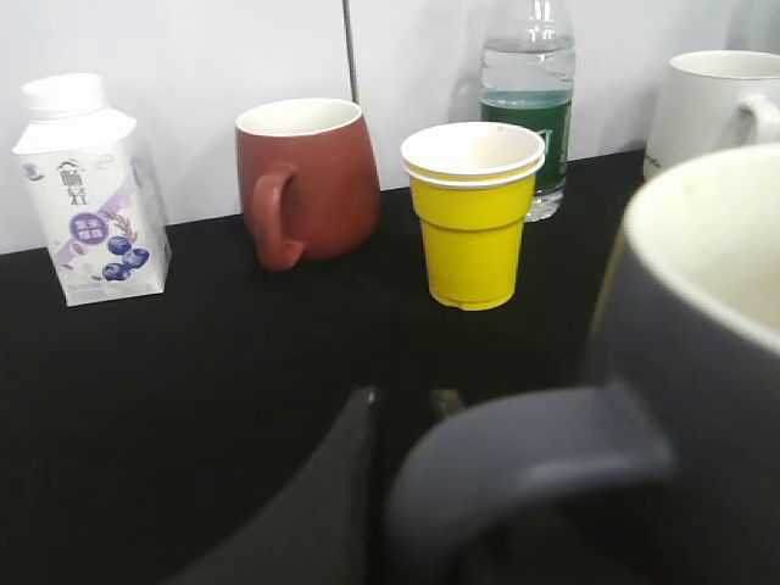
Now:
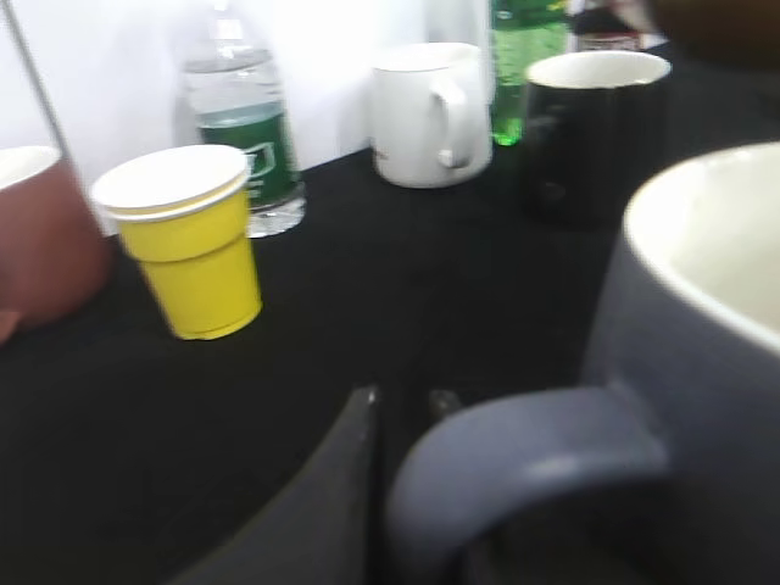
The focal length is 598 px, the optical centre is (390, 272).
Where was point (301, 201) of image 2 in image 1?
[559, 194]
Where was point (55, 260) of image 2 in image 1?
[341, 206]
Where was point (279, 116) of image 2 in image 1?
[566, 105]
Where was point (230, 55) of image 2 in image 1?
[533, 38]
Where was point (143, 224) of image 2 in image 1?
[439, 189]
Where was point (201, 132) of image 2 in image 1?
[486, 109]
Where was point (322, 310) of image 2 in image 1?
[578, 307]
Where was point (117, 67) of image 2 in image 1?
[419, 38]
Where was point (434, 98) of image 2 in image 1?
[740, 110]
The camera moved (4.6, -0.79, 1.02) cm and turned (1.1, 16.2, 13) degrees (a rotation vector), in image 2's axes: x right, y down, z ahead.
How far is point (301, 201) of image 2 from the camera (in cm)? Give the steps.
Match in image 1: (559, 194)
Lens distortion: small
Without the rotation = (559, 194) rotated by (-1.1, -16.2, -13) degrees = (367, 192)
Parallax in x = 367 - 301 = 66 px
Pixels from centre = 367 - 390 = -23 px
Depth = (focal length × move right - pixels from centre × move ahead) / parallax = (598 × 4.6 - (-23) × 1.02) / 66 = (2750.8 - (-23.46)) / 66 = 2774.26 / 66 = 42.0 cm
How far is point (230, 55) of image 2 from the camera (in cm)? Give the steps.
Match in image 1: (533, 38)
Lens distortion: small
Without the rotation = (533, 38) rotated by (-1.1, -16.2, -13) degrees = (309, 48)
Parallax in x = 309 - 230 = 79 px
Pixels from centre = 309 - 390 = -81 px
Depth = (focal length × move right - pixels from centre × move ahead) / parallax = (598 × 4.6 - (-81) × 1.02) / 79 = (2750.8 - (-82.62)) / 79 = 2833.42 / 79 = 35.9 cm
